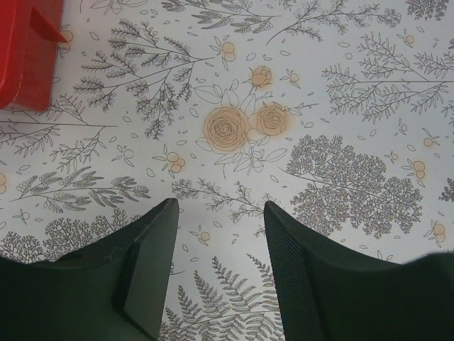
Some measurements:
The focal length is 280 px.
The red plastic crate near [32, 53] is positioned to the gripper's left.
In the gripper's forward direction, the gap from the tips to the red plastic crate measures 103 mm.
